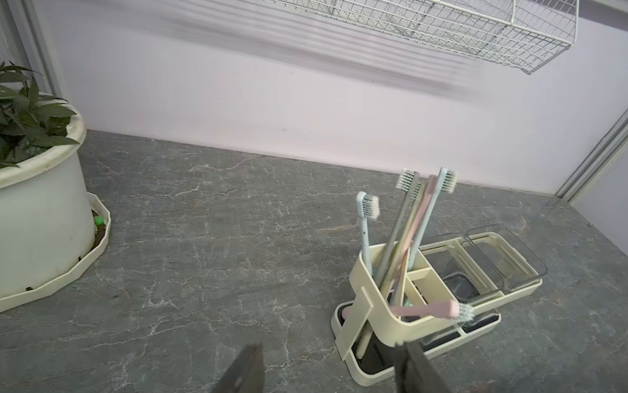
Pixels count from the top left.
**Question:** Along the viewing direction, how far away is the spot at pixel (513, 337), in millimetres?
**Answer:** That's 369 millimetres.

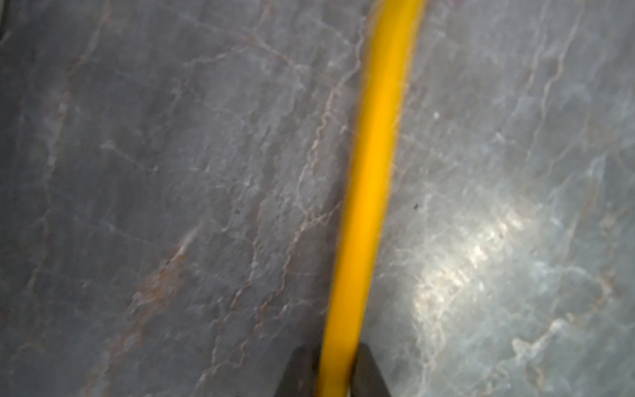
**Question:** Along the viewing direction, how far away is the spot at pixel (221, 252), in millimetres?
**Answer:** That's 93 millimetres.

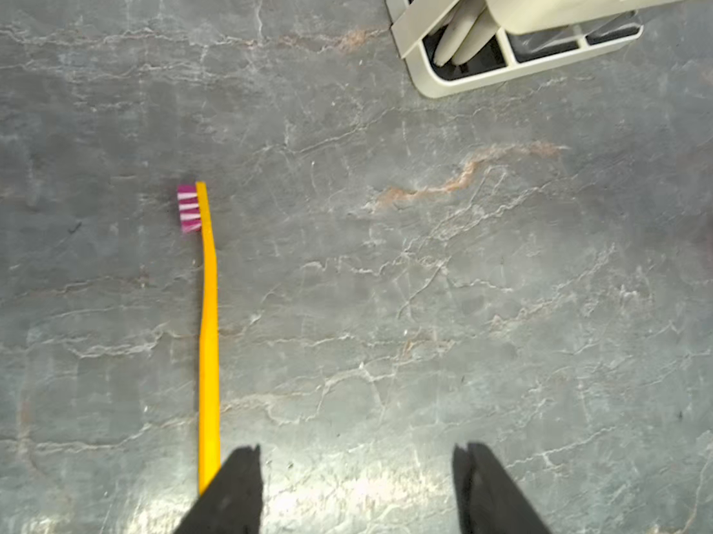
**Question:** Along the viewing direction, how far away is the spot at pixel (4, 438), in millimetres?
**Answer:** That's 194 millimetres.

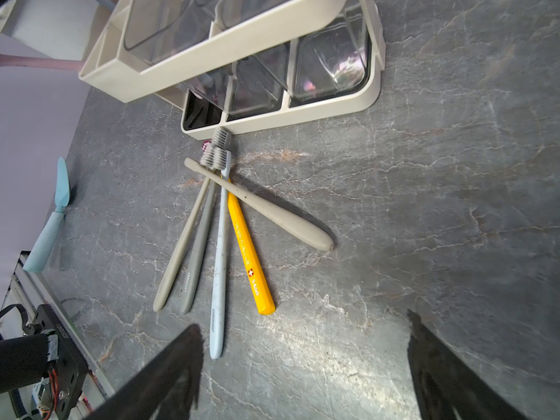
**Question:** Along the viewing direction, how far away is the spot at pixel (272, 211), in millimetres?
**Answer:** That's 205 millimetres.

